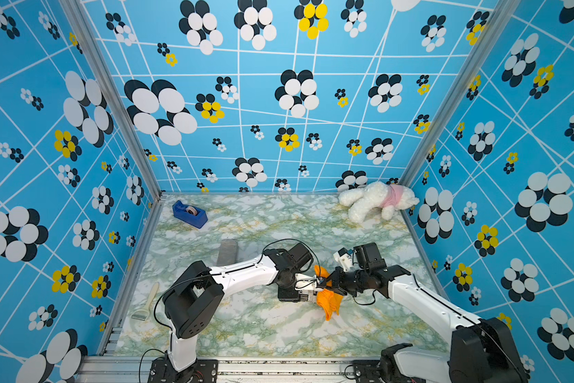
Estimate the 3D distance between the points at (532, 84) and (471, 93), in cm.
20.6
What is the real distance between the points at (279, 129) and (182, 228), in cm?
58.2
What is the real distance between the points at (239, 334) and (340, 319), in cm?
34.4
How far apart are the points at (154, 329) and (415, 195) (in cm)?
116.0
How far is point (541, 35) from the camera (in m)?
0.621
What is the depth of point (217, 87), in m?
0.894
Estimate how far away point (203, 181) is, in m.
1.211
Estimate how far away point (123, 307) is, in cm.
90.3
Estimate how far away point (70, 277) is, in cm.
72.2
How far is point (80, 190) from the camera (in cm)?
75.5
